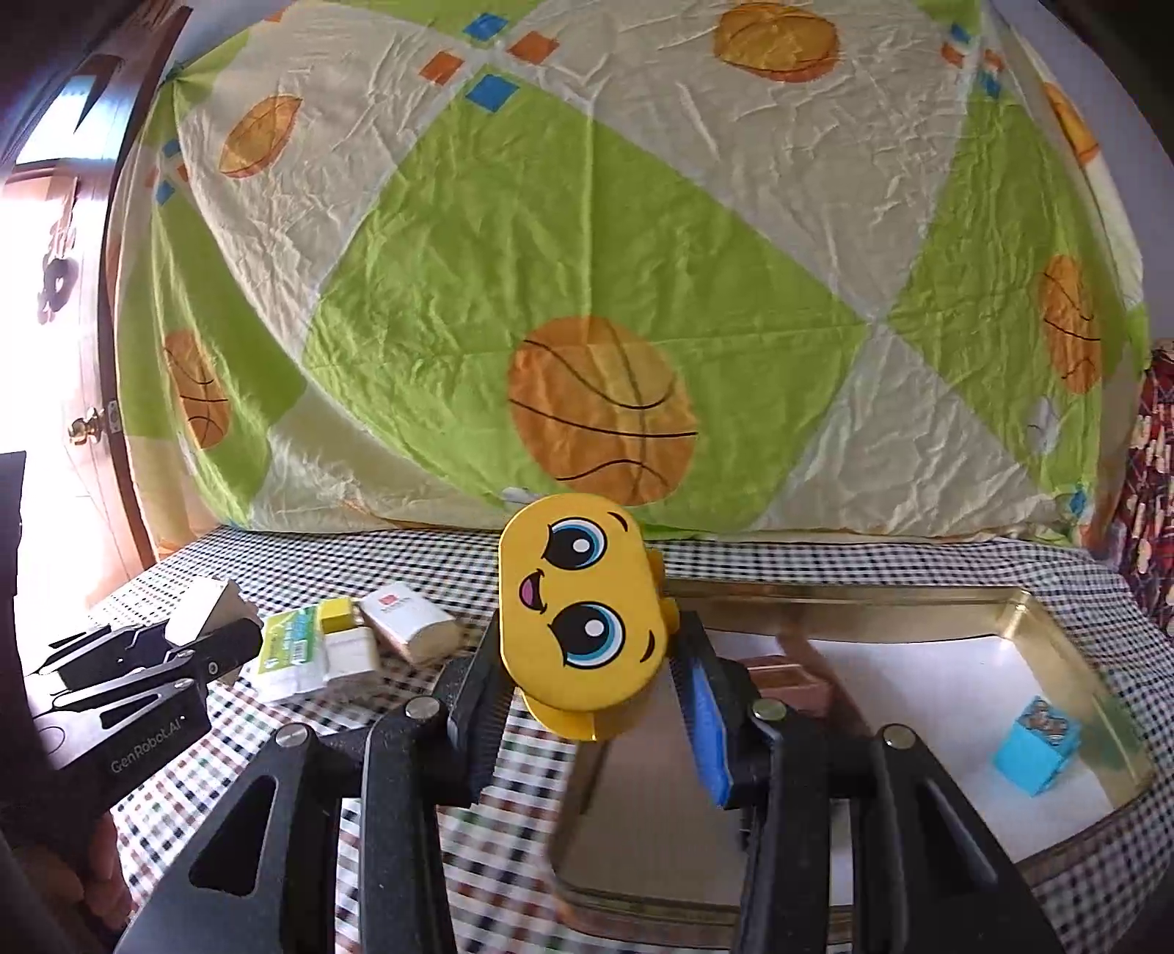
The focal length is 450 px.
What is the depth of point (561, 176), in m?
0.292
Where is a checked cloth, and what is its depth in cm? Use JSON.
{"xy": [495, 842], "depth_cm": 15.2}
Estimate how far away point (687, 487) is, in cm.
37.1
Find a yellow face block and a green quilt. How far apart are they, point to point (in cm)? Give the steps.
Yellow face block: at (585, 634), depth ≈ 9.8 cm
Green quilt: at (711, 266), depth ≈ 30.8 cm
Difference across the image ≈ 23.4 cm
Depth difference = 30.8 - 9.8 = 21.0 cm
Total distance = sqrt(difference across the image^2 + depth difference^2) = sqrt(23.4^2 + 21.0^2) = 31.4 cm
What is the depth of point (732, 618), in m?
0.266
